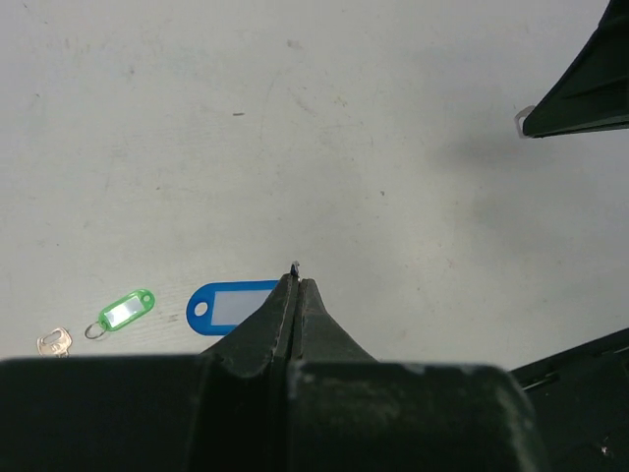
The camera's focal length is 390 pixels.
Question: Reading the image from its left edge, does the blue tag at (219,305) come later than the small silver key at (55,343)?
Answer: yes

Question: After a left-right flip of the picture, where would the blue tag at (219,305) sit relative to the small silver key at (55,343): right or left?
Answer: left

Question: Is the pixel column number of the green tag at (134,305) lower than that of the image's centre column?
Answer: yes

Question: Dragging the green tag at (134,305) to the left in the image: away from the centre or toward the centre?
Answer: away from the centre

